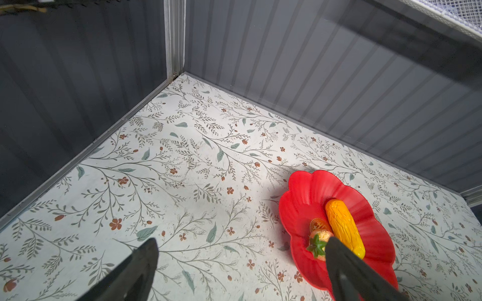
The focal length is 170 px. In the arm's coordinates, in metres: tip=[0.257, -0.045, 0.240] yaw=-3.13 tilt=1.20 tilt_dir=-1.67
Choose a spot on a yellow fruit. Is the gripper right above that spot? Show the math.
Yellow fruit: at (340, 218)
Where the gripper would land: (199, 287)
Gap right in the picture ≈ 0.279 m
Gap up in the picture ≈ 0.109 m
Picture right, in the arm's axes = (cos(yaw), sin(yaw)) = (cos(-3.13), sin(-3.13)) = (-1.000, -0.012)
Picture up, in the arm's axes = (-sin(yaw), cos(yaw)) = (0.012, -1.000)
Move = gap right * picture right + gap up * picture up = 0.279 * (-1.000, -0.012) + 0.109 * (0.012, -1.000) = (-0.278, -0.112) m
Goal = tip + move = (0.257, -0.045) + (-0.278, -0.112) = (-0.021, -0.157) m
Distance to move = sqrt((-0.278)^2 + (-0.112)^2) = 0.300 m
Lined up (within 0.02 m)? 0.300 >= 0.02, so no
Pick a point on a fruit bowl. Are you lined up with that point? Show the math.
Fruit bowl: at (313, 188)
Where the gripper would land: (199, 287)
Gap right in the picture ≈ 0.244 m
Gap up in the picture ≈ 0.178 m
Picture right, in the arm's axes = (cos(yaw), sin(yaw)) = (cos(-3.13), sin(-3.13)) = (-1.000, -0.012)
Picture up, in the arm's axes = (-sin(yaw), cos(yaw)) = (0.012, -1.000)
Move = gap right * picture right + gap up * picture up = 0.244 * (-1.000, -0.012) + 0.178 * (0.012, -1.000) = (-0.242, -0.181) m
Goal = tip + move = (0.257, -0.045) + (-0.242, -0.181) = (0.015, -0.226) m
Distance to move = sqrt((-0.242)^2 + (-0.181)^2) = 0.302 m
Lined up (within 0.02 m)? 0.302 >= 0.02, so no
